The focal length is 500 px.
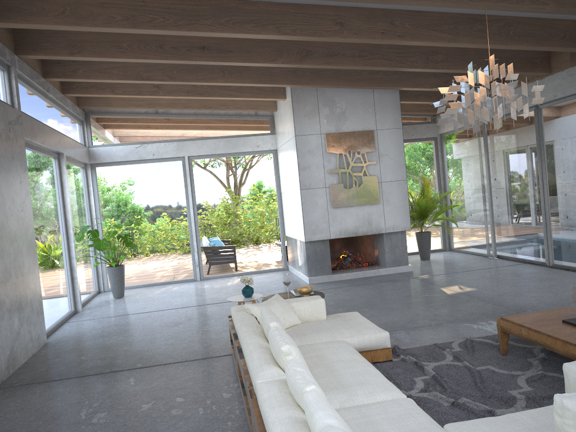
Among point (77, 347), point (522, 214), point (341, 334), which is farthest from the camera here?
point (522, 214)

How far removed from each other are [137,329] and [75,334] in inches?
34.4

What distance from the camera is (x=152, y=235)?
1061 centimetres

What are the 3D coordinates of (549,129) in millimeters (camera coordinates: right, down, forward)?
(4306, -1432, 8222)

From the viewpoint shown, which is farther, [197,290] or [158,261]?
[158,261]

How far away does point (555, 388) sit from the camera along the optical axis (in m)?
3.64

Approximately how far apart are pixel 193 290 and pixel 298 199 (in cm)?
265

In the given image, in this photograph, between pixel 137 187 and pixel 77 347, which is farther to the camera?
pixel 137 187

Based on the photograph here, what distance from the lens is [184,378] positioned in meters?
4.62

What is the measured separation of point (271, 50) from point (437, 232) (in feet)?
21.7

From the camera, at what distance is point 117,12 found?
18.2 ft

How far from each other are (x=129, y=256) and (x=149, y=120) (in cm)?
292

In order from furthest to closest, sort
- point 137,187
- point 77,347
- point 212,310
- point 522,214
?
point 137,187 → point 522,214 → point 212,310 → point 77,347

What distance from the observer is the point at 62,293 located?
7.85 m

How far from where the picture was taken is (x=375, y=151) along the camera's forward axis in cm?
920

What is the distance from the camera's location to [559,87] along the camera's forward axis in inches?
303

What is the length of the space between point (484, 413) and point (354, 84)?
20.5ft

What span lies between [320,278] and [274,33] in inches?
183

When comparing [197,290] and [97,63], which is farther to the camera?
[197,290]

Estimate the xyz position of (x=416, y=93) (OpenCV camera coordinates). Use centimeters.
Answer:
(253, -242, 982)

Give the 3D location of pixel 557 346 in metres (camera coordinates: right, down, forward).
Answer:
(1.99, 0.96, 3.69)

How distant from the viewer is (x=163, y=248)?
1065 cm

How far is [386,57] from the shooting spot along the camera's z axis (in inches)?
289
